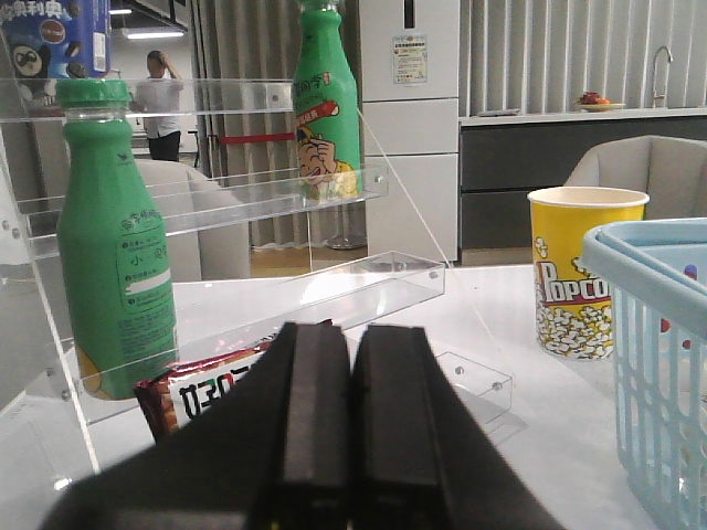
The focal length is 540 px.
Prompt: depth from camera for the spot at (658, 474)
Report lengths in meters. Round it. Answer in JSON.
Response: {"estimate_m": 0.35}

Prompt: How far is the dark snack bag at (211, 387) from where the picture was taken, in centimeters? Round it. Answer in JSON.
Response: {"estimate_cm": 34}

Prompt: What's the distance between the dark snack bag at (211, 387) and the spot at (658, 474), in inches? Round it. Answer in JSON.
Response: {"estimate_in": 12}

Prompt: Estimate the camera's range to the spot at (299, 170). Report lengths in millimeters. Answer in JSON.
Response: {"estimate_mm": 567}

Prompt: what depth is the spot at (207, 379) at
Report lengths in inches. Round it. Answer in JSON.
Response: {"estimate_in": 13}

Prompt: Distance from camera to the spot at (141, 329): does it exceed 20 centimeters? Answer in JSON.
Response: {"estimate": true}

